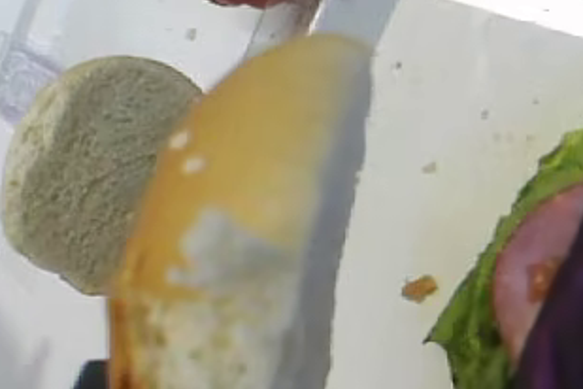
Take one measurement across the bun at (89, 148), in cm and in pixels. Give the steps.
True size: about 7.8 cm
Edges: (34, 263), (134, 58)
Size in the image = sqrt((134 - 34)^2 + (263 - 58)^2) = 228 px
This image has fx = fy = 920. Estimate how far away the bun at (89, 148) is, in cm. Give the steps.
Distance = focal length * true size / size in the image = 920 * 7.8 / 228 = 31.5 cm
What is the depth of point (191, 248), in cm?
7.8
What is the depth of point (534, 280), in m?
0.222
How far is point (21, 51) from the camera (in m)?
0.456
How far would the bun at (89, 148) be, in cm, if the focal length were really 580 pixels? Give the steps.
Distance = focal length * true size / size in the image = 580 * 7.8 / 228 = 19.8 cm
